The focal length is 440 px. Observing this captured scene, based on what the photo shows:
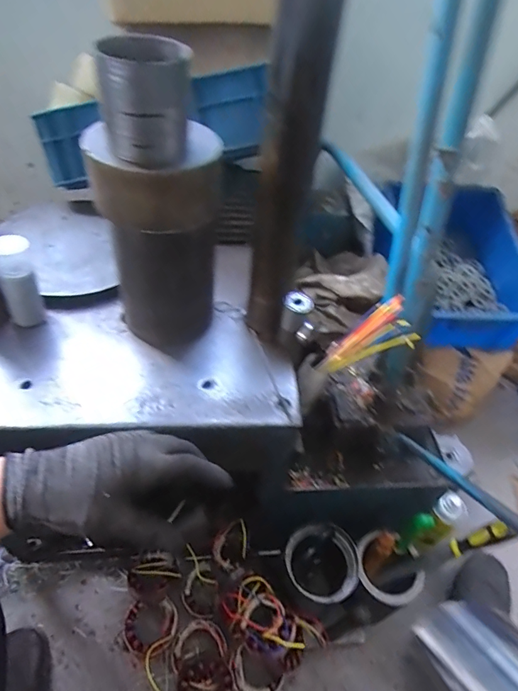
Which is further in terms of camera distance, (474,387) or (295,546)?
(474,387)

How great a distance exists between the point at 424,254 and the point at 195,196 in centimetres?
28.1

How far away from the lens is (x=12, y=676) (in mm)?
646

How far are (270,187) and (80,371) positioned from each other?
0.334 m

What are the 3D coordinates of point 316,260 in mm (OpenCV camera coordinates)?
(127, -188, 981)

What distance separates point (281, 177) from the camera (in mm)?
495

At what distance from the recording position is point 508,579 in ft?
2.792

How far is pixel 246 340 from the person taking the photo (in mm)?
654

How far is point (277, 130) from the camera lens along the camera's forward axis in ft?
1.514

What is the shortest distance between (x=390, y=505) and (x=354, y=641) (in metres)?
0.257

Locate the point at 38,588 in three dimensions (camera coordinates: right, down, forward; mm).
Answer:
(-393, 432, 789)

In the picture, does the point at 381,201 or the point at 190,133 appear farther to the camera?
the point at 381,201

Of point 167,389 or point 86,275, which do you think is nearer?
point 167,389

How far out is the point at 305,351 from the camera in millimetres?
679

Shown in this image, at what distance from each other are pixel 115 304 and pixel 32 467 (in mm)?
350

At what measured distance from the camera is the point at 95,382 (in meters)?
0.567

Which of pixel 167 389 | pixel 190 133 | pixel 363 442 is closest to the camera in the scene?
pixel 190 133

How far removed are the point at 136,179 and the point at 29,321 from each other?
1.008ft

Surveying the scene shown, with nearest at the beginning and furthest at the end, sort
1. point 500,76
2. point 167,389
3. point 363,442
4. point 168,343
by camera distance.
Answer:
point 167,389 → point 168,343 → point 363,442 → point 500,76

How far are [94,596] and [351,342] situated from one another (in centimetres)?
63.3

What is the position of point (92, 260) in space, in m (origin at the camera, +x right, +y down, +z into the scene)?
(-0.271, -0.138, 0.719)

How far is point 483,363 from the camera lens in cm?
103.8

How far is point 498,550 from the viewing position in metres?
0.914
